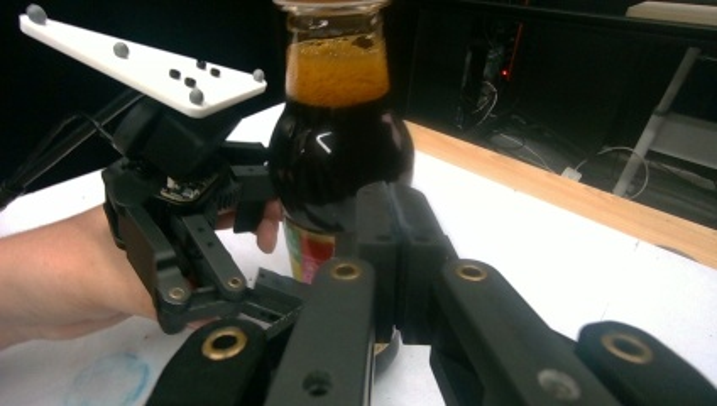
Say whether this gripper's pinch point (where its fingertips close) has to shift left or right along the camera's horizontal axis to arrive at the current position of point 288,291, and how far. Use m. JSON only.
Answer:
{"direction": "left", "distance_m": 0.040}

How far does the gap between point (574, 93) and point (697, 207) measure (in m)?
0.65

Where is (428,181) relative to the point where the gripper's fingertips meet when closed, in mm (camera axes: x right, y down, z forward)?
(73, -30, 312)

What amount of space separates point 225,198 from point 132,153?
4.8 centimetres

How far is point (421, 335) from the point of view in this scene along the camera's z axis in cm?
8.1

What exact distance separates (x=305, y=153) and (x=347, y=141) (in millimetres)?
17

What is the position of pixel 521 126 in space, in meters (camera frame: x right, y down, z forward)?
(0.848, -0.396, 1.898)

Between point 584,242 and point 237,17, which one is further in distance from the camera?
point 237,17

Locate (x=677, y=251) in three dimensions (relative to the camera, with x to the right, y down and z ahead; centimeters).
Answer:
(31.0, 4.7, 35.4)

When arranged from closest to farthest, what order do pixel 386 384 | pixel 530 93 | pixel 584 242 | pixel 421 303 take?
pixel 421 303 < pixel 386 384 < pixel 584 242 < pixel 530 93

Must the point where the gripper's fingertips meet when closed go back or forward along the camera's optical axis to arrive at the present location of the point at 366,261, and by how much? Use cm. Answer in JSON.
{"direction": "back", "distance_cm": 3.2}

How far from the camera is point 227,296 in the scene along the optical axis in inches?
5.82

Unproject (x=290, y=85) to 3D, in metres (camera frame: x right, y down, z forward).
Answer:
(-0.026, -0.044, 0.138)

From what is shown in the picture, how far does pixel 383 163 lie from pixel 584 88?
5.661ft

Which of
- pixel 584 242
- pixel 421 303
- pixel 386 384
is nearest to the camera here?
pixel 421 303

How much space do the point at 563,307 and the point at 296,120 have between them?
25.8 centimetres

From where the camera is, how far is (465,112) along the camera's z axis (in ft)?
5.92

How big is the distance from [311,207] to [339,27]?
0.07 m

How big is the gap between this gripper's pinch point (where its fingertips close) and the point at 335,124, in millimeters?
45

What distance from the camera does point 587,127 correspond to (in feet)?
5.14

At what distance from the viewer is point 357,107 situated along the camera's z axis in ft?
0.44

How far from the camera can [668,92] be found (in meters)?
1.25

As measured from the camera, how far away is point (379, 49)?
0.13 metres

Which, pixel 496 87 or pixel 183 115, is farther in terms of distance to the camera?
pixel 496 87

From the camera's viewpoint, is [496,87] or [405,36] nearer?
[405,36]

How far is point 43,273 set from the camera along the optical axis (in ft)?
0.55

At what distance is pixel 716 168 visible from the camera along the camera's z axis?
128.4cm
